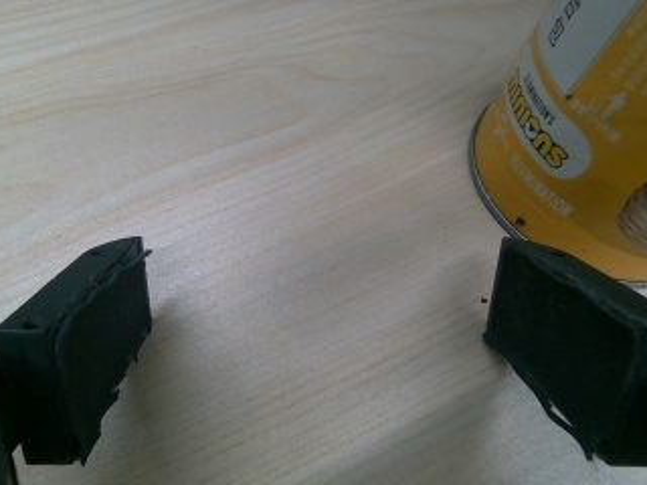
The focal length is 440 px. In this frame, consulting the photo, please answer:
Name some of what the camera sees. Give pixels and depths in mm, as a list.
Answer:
- yellow crisp can (603, 130): 90 mm

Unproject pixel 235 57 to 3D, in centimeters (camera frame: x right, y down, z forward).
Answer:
(-3.0, -6.4, 14.8)

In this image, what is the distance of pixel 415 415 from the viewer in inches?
3.92

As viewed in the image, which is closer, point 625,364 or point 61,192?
point 625,364

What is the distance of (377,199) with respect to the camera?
0.126 m

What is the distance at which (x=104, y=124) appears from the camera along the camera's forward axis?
131 mm

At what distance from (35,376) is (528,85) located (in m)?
0.112

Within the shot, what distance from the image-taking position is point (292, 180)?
0.127m

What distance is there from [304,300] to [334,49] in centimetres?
9.3

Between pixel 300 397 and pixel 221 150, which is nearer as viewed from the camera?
pixel 300 397

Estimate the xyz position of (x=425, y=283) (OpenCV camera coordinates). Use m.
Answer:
(0.026, 0.011, 0.115)

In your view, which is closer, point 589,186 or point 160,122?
point 589,186

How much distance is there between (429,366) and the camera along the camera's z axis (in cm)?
10.5

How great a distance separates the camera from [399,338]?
0.353 ft

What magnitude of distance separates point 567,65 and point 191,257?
3.72 inches

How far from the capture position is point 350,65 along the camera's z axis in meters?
0.150

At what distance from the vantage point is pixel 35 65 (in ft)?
0.461
